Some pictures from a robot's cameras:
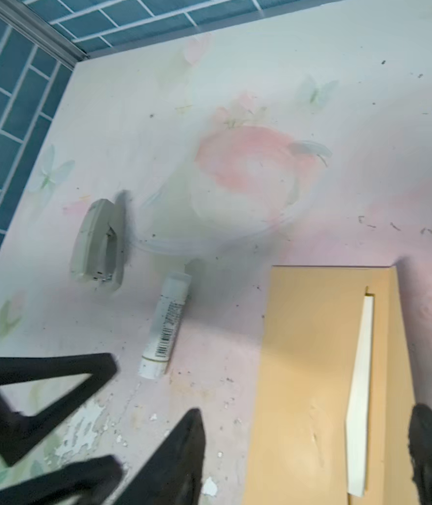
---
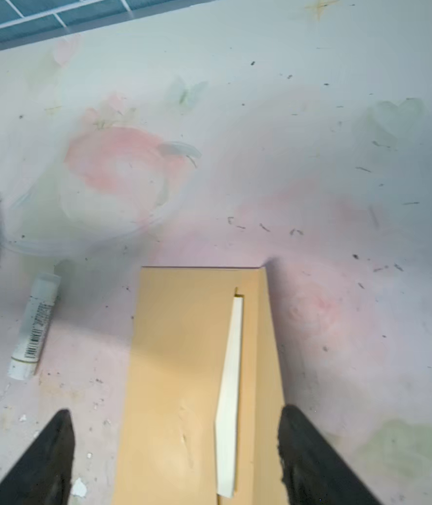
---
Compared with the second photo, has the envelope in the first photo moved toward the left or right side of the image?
right

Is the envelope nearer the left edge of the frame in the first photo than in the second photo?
no

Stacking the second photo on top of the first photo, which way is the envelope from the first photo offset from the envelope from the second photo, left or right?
right

